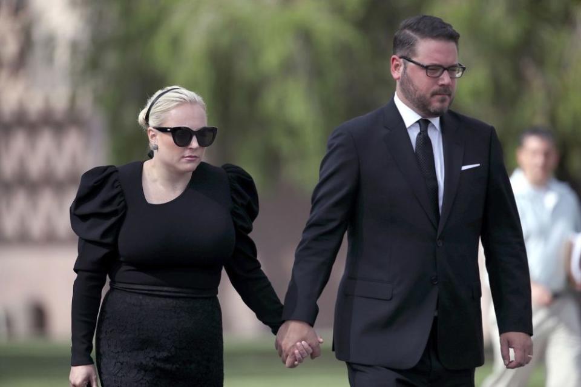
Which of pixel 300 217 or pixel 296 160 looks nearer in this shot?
pixel 296 160

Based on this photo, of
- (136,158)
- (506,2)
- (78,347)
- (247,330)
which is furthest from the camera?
(247,330)

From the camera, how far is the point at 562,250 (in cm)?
1980

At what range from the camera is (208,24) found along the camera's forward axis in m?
38.2

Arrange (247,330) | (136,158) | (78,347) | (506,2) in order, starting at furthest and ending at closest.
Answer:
(247,330) → (136,158) → (506,2) → (78,347)

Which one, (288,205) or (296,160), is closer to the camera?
(296,160)

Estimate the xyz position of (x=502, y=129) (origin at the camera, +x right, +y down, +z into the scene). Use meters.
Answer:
(2.71, -0.81, 35.78)

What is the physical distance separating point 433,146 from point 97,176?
5.02ft

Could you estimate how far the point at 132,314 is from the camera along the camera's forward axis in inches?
484

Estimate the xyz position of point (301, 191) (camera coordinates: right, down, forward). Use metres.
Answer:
(0.21, -0.05, 56.53)

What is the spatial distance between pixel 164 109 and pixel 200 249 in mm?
668

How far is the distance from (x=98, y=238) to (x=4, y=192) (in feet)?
208

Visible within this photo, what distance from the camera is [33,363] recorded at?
1674 inches

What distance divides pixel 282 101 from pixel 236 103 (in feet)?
4.60

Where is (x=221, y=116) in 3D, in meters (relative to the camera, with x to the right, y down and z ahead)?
(-0.95, -1.07, 38.94)

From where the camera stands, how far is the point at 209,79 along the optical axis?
3816 cm

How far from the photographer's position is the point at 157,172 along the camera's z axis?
12633mm

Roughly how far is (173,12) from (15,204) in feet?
119

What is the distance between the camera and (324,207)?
12141mm

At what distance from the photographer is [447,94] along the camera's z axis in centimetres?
1210

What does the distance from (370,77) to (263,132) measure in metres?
1.72

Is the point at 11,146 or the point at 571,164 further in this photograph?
the point at 11,146

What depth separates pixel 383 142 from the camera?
12312 millimetres
